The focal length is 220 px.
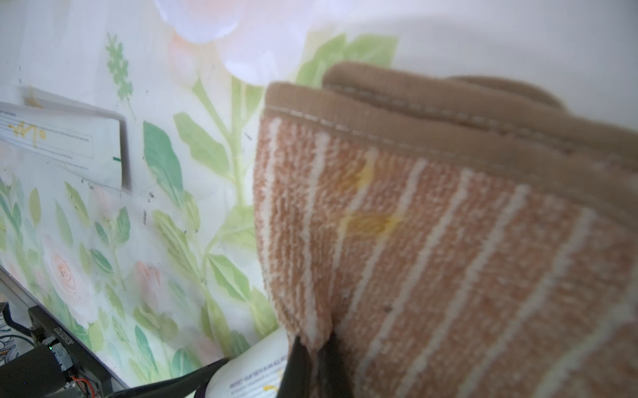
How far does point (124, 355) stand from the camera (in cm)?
24.5

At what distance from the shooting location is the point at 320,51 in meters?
0.090

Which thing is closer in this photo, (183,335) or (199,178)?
(199,178)

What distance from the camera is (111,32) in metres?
0.137

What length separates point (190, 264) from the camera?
15.6 cm

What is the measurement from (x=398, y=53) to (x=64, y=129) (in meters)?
0.243

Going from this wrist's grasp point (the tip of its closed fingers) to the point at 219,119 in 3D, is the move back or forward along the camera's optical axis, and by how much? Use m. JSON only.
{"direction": "forward", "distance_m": 0.023}

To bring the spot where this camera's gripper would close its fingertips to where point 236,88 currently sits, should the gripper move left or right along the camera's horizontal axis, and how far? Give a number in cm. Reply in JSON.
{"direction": "left", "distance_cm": 3.9}

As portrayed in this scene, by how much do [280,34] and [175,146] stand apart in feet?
0.288

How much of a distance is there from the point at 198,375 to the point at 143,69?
18.7 cm

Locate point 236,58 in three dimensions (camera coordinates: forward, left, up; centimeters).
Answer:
(10.6, 3.7, 6.4)

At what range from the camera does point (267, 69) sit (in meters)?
0.101

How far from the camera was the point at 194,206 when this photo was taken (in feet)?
0.462

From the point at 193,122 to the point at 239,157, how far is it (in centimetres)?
3.5

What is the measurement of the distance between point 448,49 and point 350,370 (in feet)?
0.372

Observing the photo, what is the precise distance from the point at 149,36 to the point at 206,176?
0.258ft

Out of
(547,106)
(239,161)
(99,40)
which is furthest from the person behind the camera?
(99,40)

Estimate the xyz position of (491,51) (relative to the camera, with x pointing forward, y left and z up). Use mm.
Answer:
(69, -55, 44)

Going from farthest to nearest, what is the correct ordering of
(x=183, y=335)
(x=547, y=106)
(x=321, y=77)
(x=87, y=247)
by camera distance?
(x=87, y=247), (x=183, y=335), (x=321, y=77), (x=547, y=106)

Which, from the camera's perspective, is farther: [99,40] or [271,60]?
[99,40]

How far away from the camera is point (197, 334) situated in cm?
17.3

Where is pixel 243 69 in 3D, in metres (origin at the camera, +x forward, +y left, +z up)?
(0.105, 0.033, 0.059)

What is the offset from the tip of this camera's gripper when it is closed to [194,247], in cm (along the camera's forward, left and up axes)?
(5.4, 8.1, 2.3)

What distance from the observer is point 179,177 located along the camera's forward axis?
14.0 centimetres

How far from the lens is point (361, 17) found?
0.267 ft

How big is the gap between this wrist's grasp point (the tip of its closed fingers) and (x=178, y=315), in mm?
140
